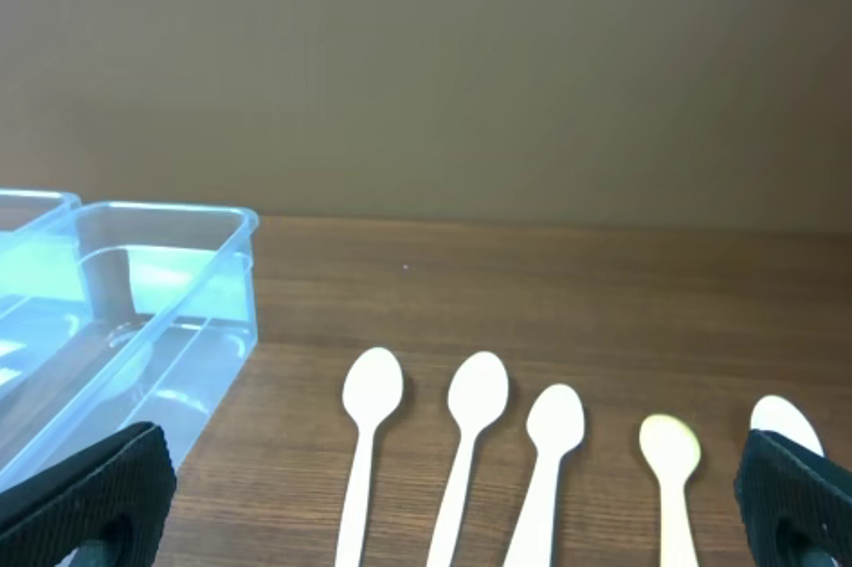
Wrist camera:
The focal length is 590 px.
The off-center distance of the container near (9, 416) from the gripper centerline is 27 centimetres to the left.
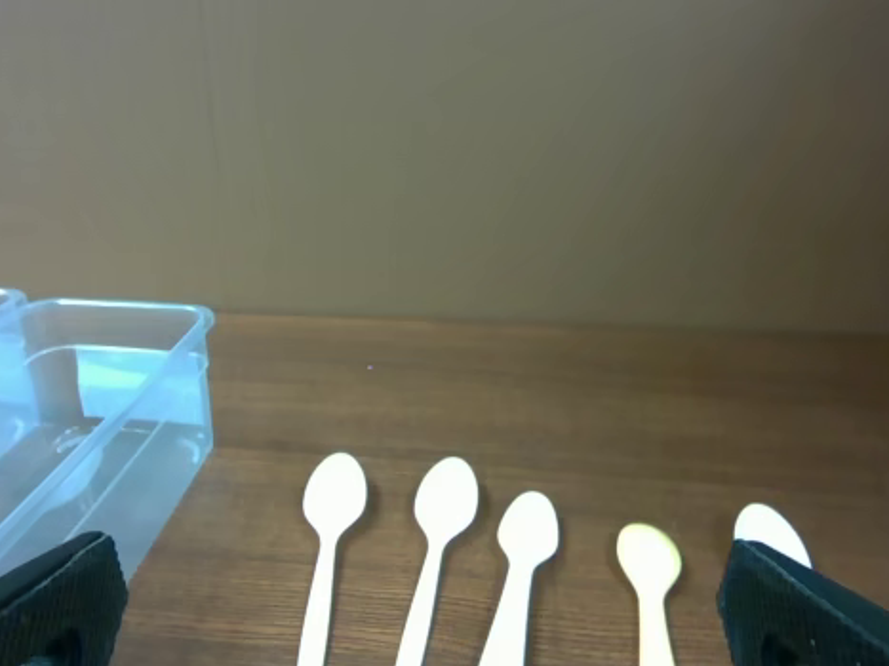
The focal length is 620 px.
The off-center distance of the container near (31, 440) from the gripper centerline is 28 centimetres to the left.
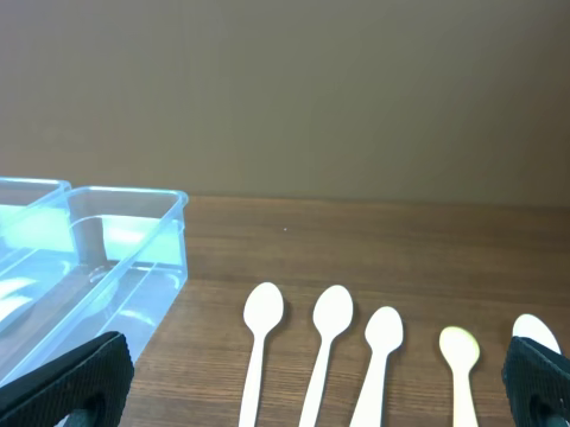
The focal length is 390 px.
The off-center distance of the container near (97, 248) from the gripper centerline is 25 centimetres to the left.
